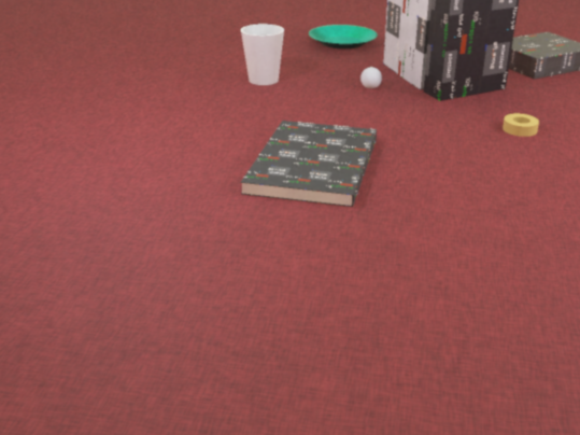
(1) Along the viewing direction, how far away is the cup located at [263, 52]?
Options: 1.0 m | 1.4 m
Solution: 1.4 m
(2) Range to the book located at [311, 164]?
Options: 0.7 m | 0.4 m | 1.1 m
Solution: 1.1 m
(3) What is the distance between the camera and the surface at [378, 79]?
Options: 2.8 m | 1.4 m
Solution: 1.4 m
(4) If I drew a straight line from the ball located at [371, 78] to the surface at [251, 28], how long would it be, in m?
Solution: 0.3 m.
